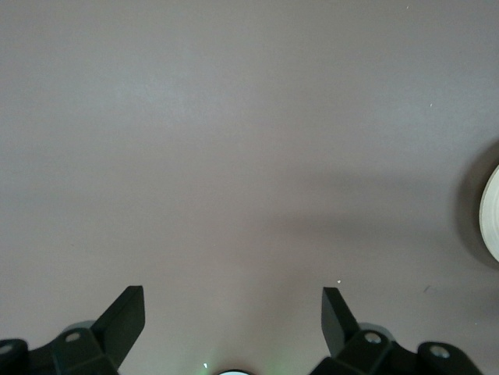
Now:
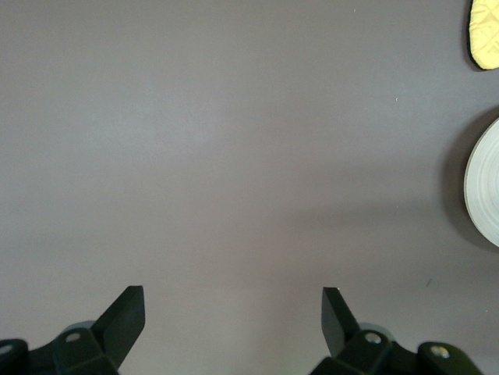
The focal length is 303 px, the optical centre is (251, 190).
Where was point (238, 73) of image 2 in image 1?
[278, 52]
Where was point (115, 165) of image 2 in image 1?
[138, 125]
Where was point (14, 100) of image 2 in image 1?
[45, 41]
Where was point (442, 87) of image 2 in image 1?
[478, 101]
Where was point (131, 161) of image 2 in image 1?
[156, 124]
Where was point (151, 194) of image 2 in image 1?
[171, 160]
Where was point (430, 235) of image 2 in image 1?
[437, 244]
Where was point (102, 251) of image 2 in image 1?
[112, 209]
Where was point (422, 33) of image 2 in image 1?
[469, 42]
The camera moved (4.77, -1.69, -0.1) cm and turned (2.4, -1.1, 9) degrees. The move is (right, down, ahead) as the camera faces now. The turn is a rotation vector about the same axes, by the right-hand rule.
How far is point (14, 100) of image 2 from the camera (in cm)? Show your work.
In image 1: (45, 41)
Lens distortion: small
Corrected for the turn = (45, 41) rotated by (-2.4, 1.1, -9) degrees = (38, 91)
Disparity in x = 38 − 14 = 24 px
Pixels from centre = 38 − 251 = -213 px
Depth = (focal length × move right − pixels from centre × move ahead) ÷ disparity = (303 × 4.77 − (-213) × (-0.1)) ÷ 24 = (1445.31 − 21.3) ÷ 24 = 1424.01 ÷ 24 = 59.3 cm
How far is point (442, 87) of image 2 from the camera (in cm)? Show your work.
In image 1: (478, 101)
Lens distortion: small
Corrected for the turn = (478, 101) rotated by (-2.4, 1.1, -9) degrees = (468, 79)
Disparity in x = 468 − 442 = 26 px
Pixels from centre = 468 − 251 = 217 px
Depth = (focal length × move right − pixels from centre × move ahead) ÷ disparity = (303 × 4.77 − 217 × (-0.1)) ÷ 26 = (1445.31 − (-21.7)) ÷ 26 = 1467.01 ÷ 26 = 56.4 cm
